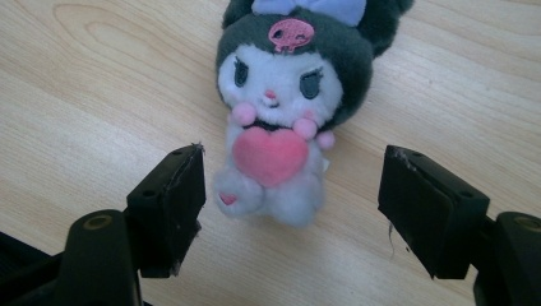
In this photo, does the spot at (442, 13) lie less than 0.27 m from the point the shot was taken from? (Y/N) Y.
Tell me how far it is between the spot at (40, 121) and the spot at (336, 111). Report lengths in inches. Roughly 6.8 in.
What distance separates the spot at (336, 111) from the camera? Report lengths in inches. Roughly 4.7 in.
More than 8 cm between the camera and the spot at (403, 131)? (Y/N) Y.
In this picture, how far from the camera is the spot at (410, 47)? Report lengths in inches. Roughly 6.2 in.
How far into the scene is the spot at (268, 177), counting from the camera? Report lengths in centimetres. Roughly 11.4 cm.
